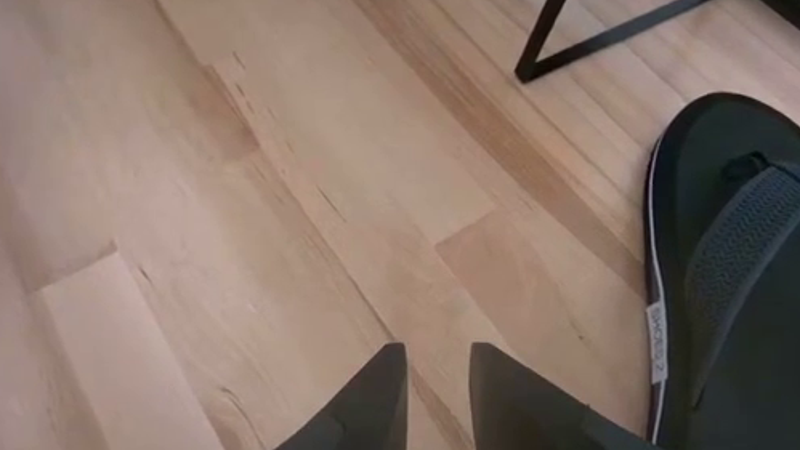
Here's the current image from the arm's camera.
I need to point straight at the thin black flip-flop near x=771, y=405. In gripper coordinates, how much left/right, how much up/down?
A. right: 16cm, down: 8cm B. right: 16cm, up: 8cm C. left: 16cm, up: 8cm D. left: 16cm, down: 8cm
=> A.
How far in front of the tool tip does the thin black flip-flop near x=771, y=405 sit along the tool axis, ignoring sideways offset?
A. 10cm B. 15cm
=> A.
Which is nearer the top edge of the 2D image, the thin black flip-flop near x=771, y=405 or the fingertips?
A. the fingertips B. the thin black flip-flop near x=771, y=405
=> A.
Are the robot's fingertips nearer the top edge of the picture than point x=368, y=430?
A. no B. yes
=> B.
